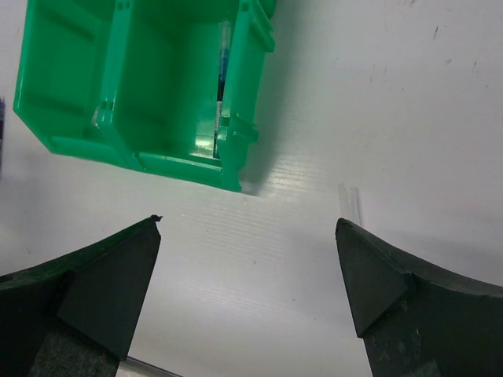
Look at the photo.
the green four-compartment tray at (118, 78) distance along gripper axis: 16.0 centimetres.
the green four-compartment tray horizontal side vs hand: Left.
